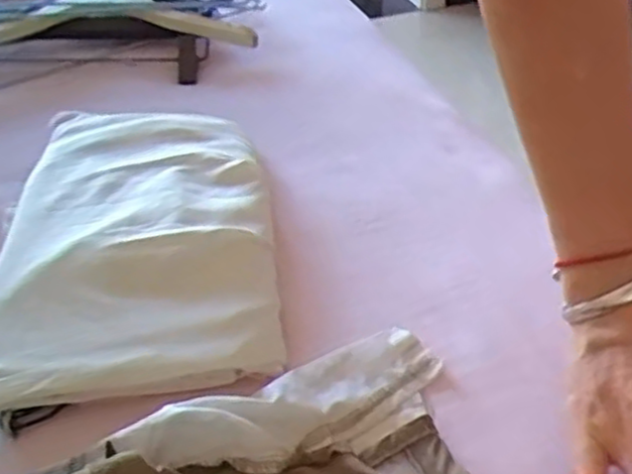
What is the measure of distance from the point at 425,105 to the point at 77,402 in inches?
16.14

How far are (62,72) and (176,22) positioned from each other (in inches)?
4.74

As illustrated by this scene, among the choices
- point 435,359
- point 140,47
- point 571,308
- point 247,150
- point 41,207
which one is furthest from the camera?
point 140,47

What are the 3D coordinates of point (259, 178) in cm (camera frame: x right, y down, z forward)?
(-4.0, -4.2, 55.2)

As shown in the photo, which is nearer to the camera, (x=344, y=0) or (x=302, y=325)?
(x=302, y=325)

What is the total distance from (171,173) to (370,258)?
0.496ft

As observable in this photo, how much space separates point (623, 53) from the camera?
0.362m

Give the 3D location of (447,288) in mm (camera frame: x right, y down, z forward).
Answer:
(85, 34, 502)

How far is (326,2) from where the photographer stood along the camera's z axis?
878mm

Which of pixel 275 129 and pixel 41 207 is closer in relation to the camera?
pixel 41 207

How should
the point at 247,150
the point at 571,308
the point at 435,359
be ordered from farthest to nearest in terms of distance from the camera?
1. the point at 247,150
2. the point at 435,359
3. the point at 571,308

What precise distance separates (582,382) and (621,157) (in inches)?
4.36

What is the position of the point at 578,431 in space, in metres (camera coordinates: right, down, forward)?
(0.125, 0.093, 0.370)

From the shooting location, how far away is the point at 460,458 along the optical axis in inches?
15.57

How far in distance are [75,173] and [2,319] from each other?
0.145 meters

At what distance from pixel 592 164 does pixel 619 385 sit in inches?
4.16

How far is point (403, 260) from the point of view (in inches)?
20.80

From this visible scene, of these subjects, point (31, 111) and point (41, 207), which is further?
point (31, 111)

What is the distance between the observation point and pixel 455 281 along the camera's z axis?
50.8cm

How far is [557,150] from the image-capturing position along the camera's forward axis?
0.369 m

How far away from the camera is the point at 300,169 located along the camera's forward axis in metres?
0.602

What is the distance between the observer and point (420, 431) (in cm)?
40.6

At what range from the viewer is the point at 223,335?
436 millimetres
